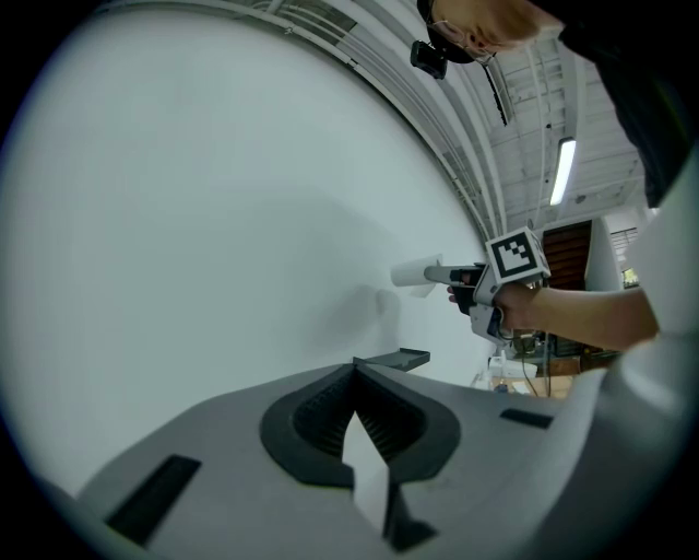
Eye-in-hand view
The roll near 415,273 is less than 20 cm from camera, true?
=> No.
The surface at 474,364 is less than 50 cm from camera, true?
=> No.
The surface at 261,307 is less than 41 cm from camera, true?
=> Yes.
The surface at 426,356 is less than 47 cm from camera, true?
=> Yes.
